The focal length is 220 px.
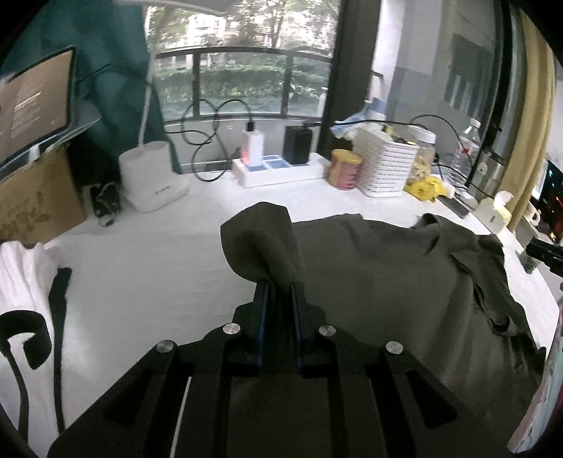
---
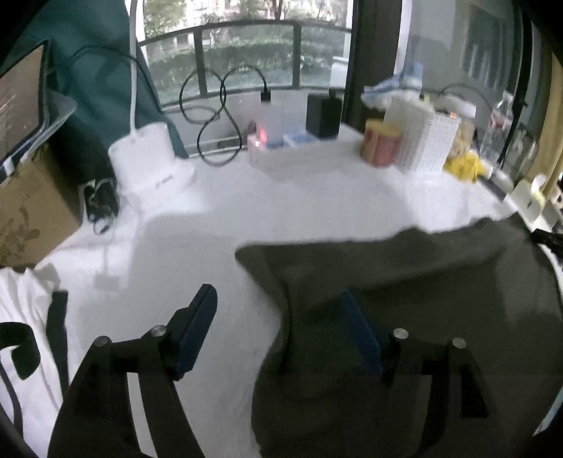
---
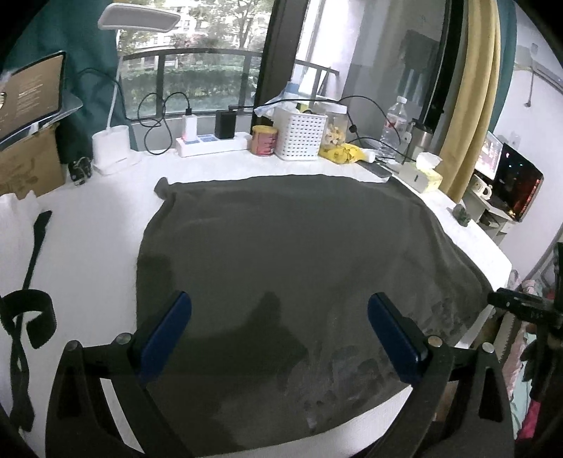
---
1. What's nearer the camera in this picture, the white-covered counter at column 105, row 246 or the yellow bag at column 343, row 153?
white-covered counter
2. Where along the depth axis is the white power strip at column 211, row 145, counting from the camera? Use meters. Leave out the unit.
0.422
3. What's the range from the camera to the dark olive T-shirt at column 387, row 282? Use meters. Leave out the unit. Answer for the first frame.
0.216
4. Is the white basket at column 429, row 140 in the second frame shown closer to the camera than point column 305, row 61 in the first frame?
Yes
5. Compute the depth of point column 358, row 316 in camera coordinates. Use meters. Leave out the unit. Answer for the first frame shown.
0.182
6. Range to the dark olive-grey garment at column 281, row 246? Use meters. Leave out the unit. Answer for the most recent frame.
0.243
